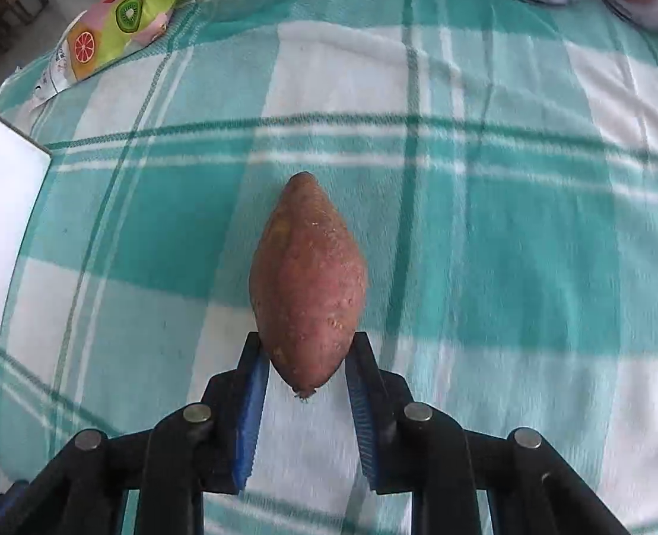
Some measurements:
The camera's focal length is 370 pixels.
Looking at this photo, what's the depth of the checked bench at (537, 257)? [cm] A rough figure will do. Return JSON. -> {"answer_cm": 13}
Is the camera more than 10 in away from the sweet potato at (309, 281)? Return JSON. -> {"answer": false}
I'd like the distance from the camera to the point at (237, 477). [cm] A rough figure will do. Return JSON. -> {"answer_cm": 7}
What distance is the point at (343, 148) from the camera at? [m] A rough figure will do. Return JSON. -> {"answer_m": 0.17}
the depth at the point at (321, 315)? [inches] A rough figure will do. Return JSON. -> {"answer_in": 4}
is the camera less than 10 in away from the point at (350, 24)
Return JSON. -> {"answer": true}
